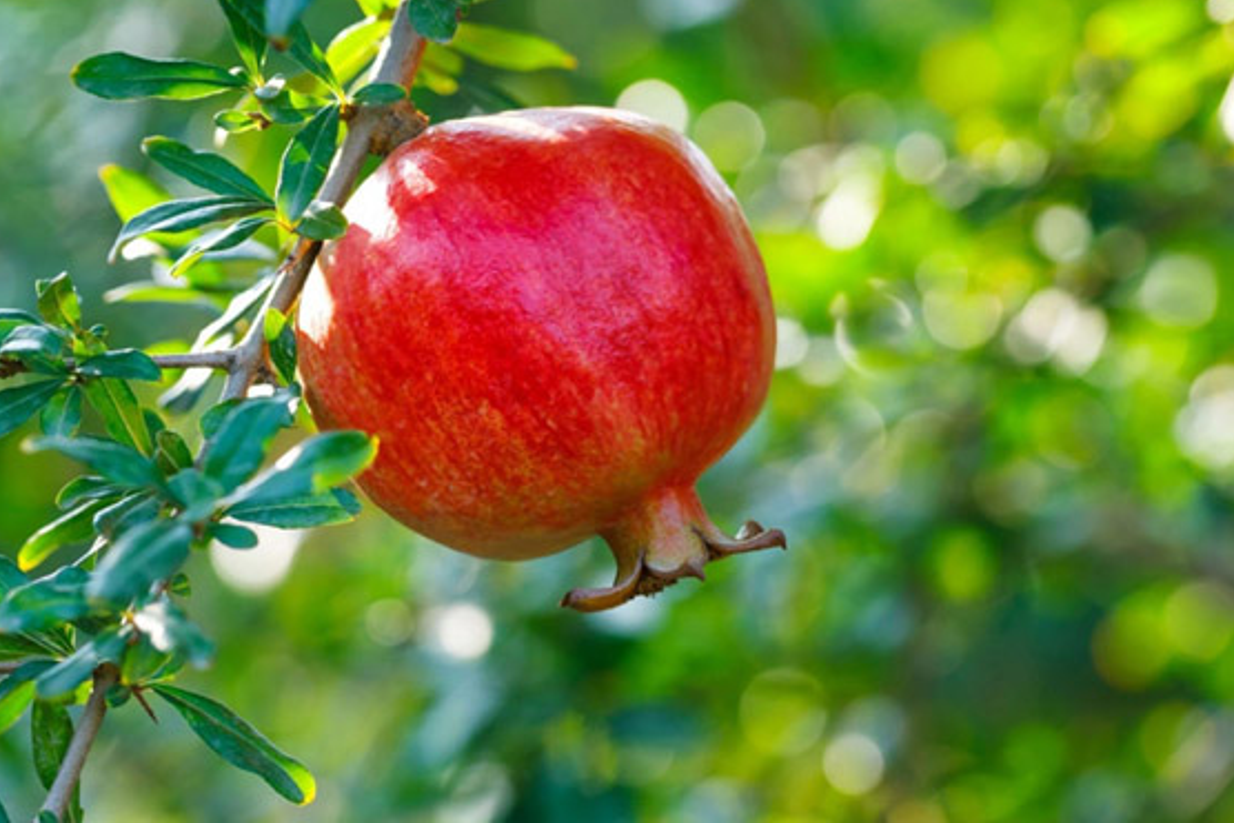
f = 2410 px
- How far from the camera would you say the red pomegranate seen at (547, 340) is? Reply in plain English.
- It's roughly 417 mm from the lens.
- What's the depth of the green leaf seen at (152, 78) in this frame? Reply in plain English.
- Somewhere near 430 mm.
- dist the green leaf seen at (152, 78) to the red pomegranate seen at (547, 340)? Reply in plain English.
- They're about 86 mm apart.
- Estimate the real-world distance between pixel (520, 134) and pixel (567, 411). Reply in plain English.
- Looks like 53 mm.
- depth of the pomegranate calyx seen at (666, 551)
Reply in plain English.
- About 449 mm.
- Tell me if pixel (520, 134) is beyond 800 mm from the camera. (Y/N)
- N
